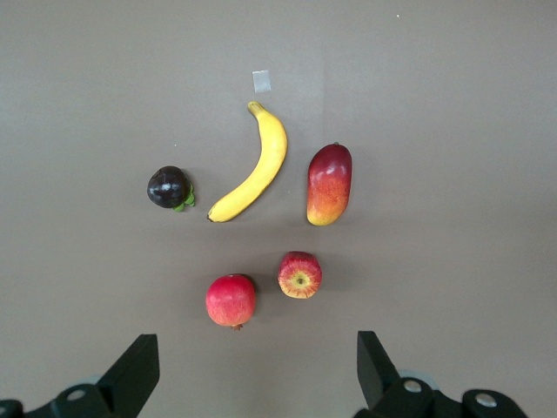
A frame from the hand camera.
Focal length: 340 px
(1) How should the gripper move sideways to line up with the apple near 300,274: to the left or to the right?
1. left
2. right
Solution: 2
(2) To place the apple at the banana, would a person move it down or up in the picture?
1. up
2. down
Solution: 1
(3) What displacement of the pomegranate near 231,295, in camera-frame left/right, up/down and forward/back, would make it coincide with the apple near 300,274?
1. 10 cm to the left, 3 cm down, 1 cm back
2. 10 cm to the right, 3 cm down, 1 cm back
3. 10 cm to the left, 3 cm up, 1 cm back
4. 10 cm to the right, 3 cm up, 1 cm back
Solution: 4
(4) If the gripper moves 20 cm straight forward, do its fingertips undershoot the position level with the banana?
1. Yes
2. No
Solution: 1
(5) Does a move to the right take the gripper toward the banana?
1. No
2. Yes
Solution: 1
